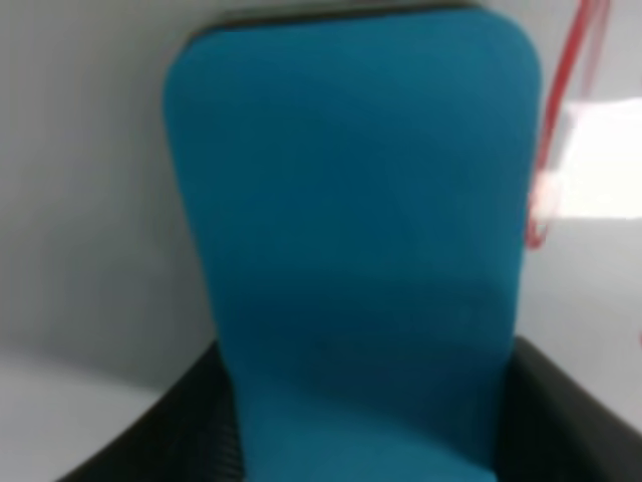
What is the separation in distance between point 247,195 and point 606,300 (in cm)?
7.2

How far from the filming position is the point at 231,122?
0.279ft

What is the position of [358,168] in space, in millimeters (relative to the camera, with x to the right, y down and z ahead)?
(6, -10, 88)

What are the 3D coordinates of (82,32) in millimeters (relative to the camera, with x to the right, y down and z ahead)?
(-36, -31, 92)

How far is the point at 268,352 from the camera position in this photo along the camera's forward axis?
3.97 inches

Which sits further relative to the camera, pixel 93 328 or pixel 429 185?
pixel 93 328

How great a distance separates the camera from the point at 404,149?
0.086 m

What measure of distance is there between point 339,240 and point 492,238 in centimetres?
2.3

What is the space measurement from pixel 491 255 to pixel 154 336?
0.063 metres

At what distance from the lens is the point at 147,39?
0.307ft

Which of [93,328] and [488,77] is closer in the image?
[488,77]

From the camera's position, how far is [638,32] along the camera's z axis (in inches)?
3.80

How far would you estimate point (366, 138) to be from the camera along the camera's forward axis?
86mm

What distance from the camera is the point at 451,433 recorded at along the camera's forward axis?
107 mm

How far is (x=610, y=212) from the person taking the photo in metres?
0.109

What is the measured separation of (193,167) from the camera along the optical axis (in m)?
0.088

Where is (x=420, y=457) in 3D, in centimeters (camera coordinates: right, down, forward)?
(1.8, 3.9, 10.9)

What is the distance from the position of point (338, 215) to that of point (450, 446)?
0.048m

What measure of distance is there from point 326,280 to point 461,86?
0.035 metres

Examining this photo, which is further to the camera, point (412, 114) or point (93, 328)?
point (93, 328)
